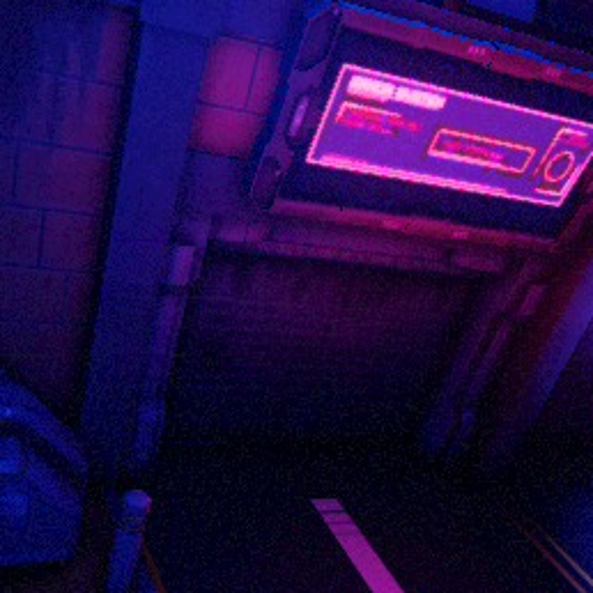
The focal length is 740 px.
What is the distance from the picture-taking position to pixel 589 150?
25.0 feet

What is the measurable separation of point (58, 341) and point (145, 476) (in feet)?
6.46

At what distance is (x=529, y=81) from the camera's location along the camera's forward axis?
6.90 m

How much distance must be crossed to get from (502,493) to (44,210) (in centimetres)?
676

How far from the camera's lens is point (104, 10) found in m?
5.72

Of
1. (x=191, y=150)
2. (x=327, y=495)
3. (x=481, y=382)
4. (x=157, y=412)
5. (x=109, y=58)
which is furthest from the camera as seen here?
(x=481, y=382)

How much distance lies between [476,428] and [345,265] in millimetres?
3012

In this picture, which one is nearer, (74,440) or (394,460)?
(74,440)

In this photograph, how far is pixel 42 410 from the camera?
18.7 feet

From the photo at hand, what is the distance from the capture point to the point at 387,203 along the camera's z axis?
23.2 feet

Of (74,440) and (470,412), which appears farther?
(470,412)

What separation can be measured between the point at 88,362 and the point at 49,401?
0.67 meters

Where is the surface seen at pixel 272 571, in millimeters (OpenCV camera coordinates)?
(-236, 2722, 6875)

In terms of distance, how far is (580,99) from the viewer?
7.22 metres

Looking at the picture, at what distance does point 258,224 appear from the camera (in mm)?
7380

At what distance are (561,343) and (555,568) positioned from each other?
8.63 feet

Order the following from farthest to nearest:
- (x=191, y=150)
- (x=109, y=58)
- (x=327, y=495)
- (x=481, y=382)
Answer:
1. (x=481, y=382)
2. (x=327, y=495)
3. (x=191, y=150)
4. (x=109, y=58)

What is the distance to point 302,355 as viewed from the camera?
28.4 ft

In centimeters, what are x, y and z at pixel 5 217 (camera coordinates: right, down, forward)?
(-234, -59, 595)

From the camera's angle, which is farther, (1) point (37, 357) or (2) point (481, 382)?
(2) point (481, 382)

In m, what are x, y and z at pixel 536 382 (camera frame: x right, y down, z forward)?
(2.87, 1.14, 9.23)

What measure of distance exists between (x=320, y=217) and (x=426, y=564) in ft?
12.7

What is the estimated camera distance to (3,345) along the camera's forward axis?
6.36 metres
